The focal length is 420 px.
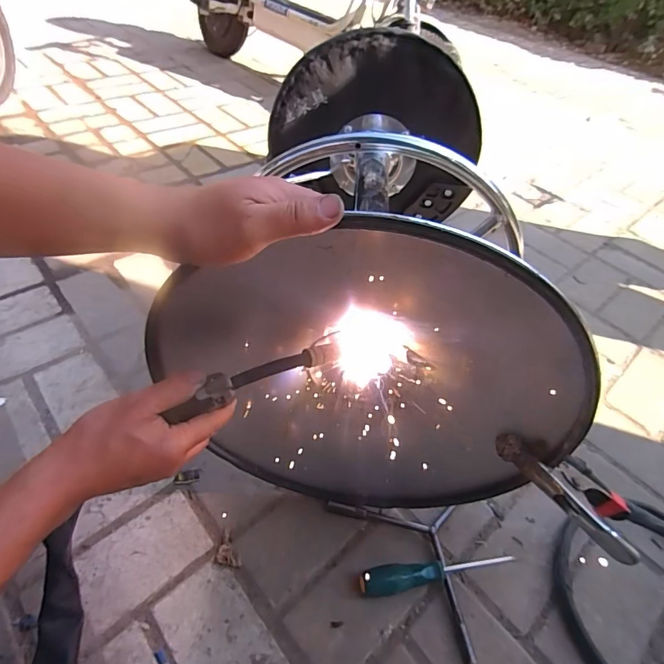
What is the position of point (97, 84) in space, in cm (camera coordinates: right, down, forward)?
(-78.9, -83.5, 141.4)

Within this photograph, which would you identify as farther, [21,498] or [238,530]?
[238,530]

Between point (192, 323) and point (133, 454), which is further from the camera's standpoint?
point (192, 323)

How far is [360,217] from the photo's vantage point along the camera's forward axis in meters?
0.262

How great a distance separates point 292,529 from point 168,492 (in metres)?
0.165

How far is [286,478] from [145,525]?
0.579ft

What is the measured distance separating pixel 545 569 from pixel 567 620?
5.3 cm

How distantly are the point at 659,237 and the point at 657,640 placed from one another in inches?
37.06

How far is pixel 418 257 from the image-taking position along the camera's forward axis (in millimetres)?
284

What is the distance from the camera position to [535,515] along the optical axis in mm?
558

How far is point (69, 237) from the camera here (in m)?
0.250

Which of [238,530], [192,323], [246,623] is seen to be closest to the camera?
[192,323]

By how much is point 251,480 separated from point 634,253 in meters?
1.025

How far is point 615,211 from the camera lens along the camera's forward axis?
1.124m

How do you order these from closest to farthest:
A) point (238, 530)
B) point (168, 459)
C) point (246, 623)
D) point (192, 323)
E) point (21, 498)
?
point (21, 498) → point (168, 459) → point (192, 323) → point (246, 623) → point (238, 530)

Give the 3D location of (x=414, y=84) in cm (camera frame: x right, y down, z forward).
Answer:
(13.2, -39.8, 67.6)

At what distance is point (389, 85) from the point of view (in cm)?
68.1

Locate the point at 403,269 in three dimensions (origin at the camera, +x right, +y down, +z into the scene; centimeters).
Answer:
(5.1, -4.5, 30.2)

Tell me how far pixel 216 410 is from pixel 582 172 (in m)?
1.362

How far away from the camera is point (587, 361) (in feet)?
1.030

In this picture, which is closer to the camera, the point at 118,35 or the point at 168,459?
the point at 168,459

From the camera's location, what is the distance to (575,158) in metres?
1.338

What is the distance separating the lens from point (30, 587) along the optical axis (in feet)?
1.500
